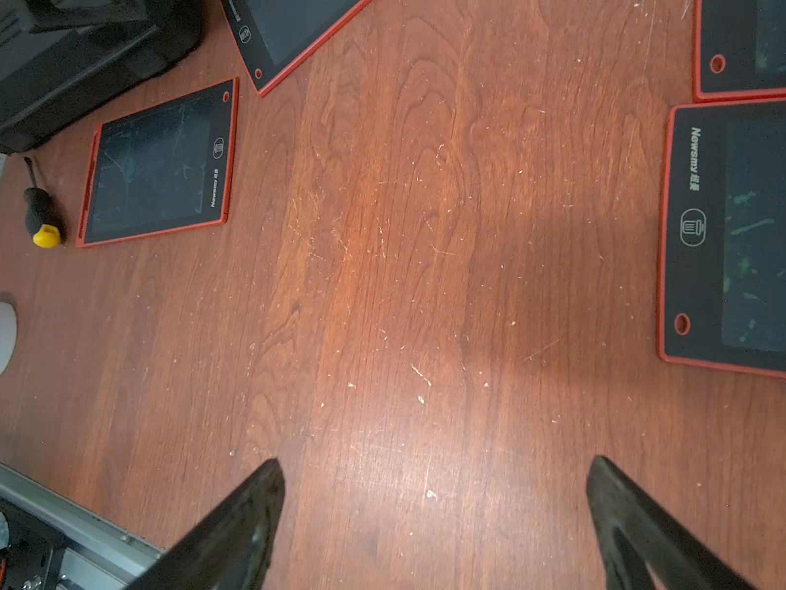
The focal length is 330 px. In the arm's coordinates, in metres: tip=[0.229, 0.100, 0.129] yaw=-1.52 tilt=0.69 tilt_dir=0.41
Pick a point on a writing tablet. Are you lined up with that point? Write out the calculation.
Writing tablet: at (772, 47)
Going straight down, the gripper lands at: (497, 412)
Gap right in the image ≈ 0.165 m
Gap up in the image ≈ 0.199 m
Image right, in the arm's axes = (cos(yaw), sin(yaw)) = (cos(-1.52), sin(-1.52)) = (0.051, -0.999)
Image up, in the arm's axes = (-sin(yaw), cos(yaw)) = (0.999, 0.051)
Move = gap right * image right + gap up * image up = 0.165 * (0.051, -0.999) + 0.199 * (0.999, 0.051) = (0.207, -0.155) m
New position = tip + move = (0.229, 0.100) + (0.207, -0.155) = (0.436, -0.055) m
Distance to move = sqrt(0.207^2 + (-0.155)^2) = 0.259 m
Lined up (within 0.02 m)? 0.259 >= 0.02, so no
